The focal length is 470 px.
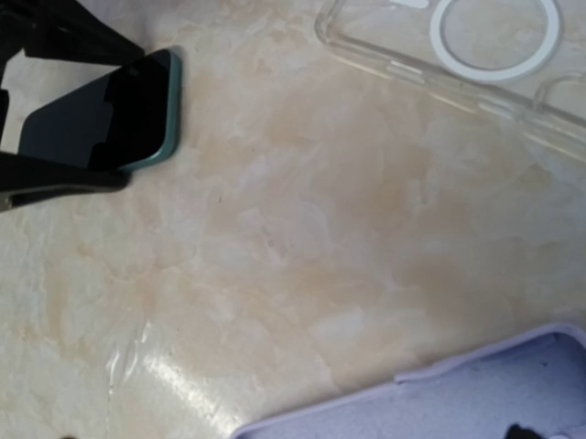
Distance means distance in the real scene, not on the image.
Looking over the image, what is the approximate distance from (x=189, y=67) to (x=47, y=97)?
0.453 ft

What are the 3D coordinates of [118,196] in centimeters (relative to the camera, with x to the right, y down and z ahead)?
(-9.7, -1.4, 25.9)

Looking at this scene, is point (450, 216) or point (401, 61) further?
point (401, 61)

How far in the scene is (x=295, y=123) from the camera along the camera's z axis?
215 millimetres

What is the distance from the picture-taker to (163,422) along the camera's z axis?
21.7cm

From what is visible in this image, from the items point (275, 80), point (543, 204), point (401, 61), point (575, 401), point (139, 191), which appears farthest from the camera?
point (139, 191)

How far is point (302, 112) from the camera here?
0.702 feet

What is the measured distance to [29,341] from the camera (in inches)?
10.81

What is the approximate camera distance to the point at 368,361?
17.9 centimetres

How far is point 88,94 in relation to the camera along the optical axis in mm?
275

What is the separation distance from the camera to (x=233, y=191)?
223 millimetres

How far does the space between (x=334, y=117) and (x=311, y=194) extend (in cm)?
3.6

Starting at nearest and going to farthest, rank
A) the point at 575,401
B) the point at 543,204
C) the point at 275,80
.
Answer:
the point at 575,401, the point at 543,204, the point at 275,80

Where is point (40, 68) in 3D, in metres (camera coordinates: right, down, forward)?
(-0.194, -0.119, 0.331)

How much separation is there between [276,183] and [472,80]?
96mm

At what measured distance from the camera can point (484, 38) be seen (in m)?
0.18

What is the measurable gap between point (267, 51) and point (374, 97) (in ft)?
0.22

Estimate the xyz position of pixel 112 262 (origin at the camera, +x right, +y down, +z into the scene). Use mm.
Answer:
(-99, 24, 251)

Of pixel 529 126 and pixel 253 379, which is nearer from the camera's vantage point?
pixel 529 126

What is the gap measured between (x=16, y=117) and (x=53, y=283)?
5.93 inches

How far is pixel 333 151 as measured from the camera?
8.00 inches

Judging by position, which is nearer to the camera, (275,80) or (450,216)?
(450,216)

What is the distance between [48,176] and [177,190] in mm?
65
